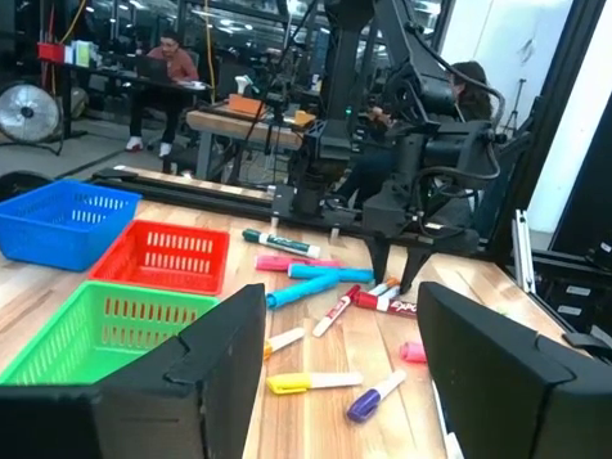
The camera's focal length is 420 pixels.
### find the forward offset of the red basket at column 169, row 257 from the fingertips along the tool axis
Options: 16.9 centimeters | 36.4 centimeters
36.4 centimeters

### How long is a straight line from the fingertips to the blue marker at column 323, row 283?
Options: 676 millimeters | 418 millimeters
418 millimeters

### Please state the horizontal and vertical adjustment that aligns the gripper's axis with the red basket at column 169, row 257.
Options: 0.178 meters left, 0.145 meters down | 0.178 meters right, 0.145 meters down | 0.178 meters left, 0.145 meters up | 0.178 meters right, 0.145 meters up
0.178 meters left, 0.145 meters down

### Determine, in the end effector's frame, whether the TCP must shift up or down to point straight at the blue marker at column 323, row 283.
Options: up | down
down

